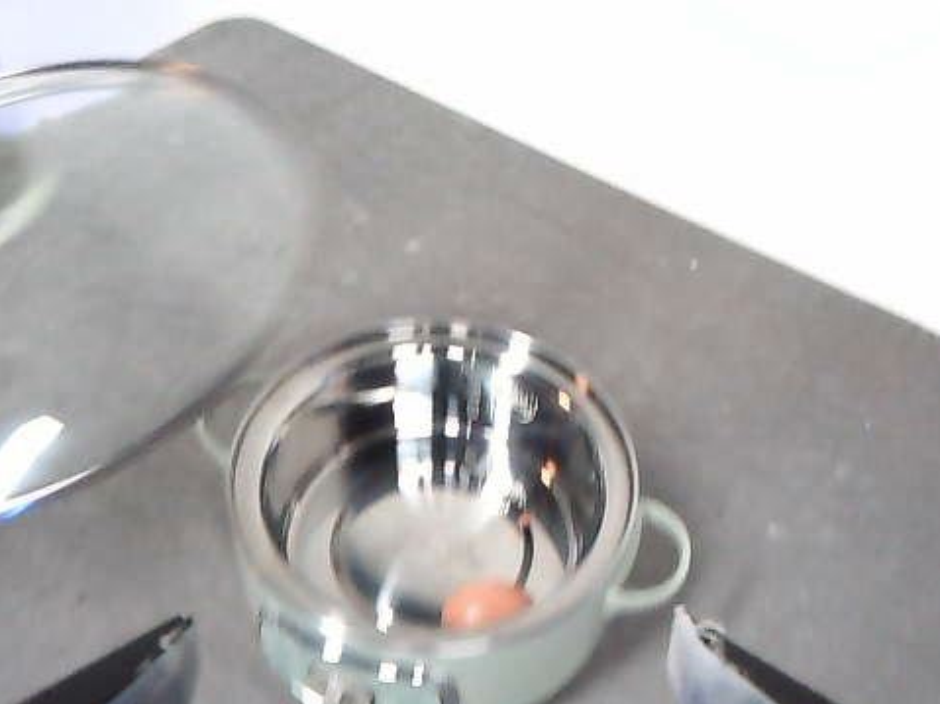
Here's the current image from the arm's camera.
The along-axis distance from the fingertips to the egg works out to 34.9 centimeters.
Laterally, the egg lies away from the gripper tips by 1.9 centimeters right.
